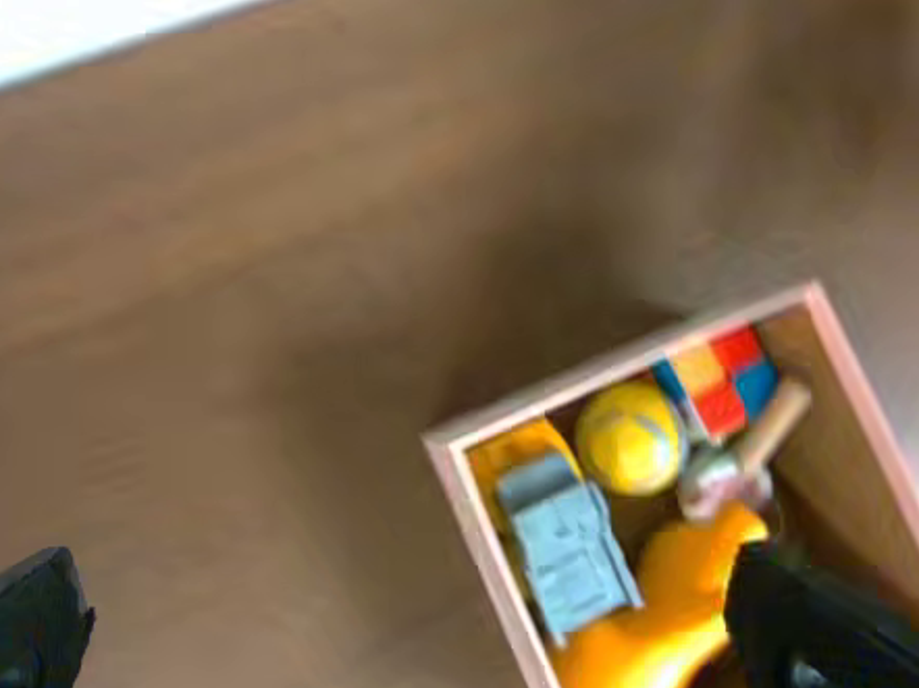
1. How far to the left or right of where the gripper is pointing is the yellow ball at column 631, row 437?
right 109 mm
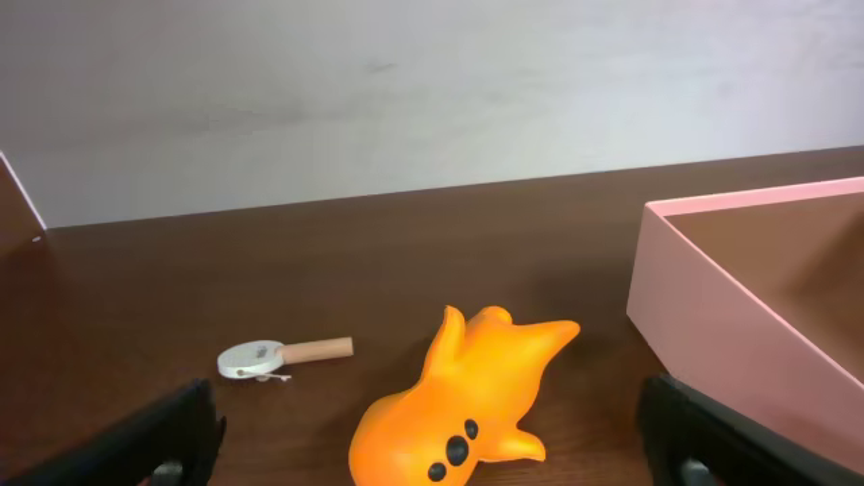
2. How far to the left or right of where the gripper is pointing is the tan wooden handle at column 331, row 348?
left 79 mm
